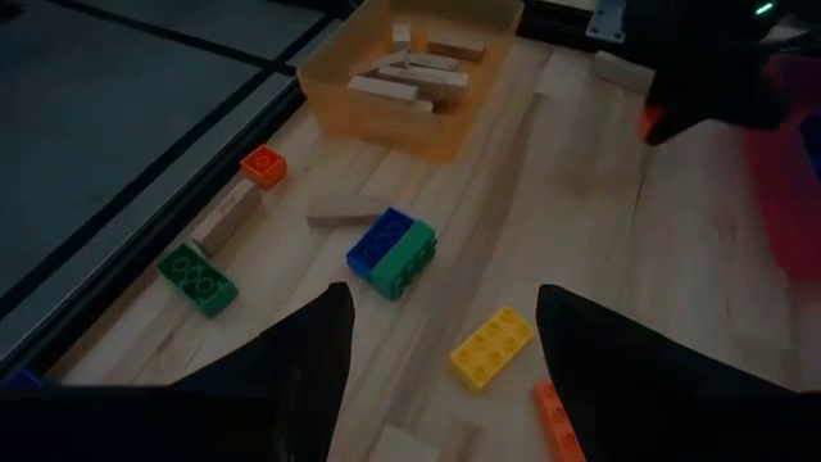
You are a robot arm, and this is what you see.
If the robot turns its camera a little to the left, does the orange brick @ column 263, row 164 move toward the middle of the view?
yes

From the camera, which is not to the right of the other, the tan wooden block @ column 226, row 218 or the small blue block @ column 394, row 222?
the tan wooden block

Counting the small blue block @ column 394, row 222 and the orange brick @ column 263, row 164, how many lie further right in the image than the orange brick @ column 263, row 164: none or one?
one

In the camera image, is it false that the tan wooden block @ column 226, row 218 isn't on the yellow brick @ column 503, row 335's left?
yes

If the wrist camera were remounted upside down, on which side of the yellow brick @ column 503, row 335 would the gripper show up in its photos, left or right?
right

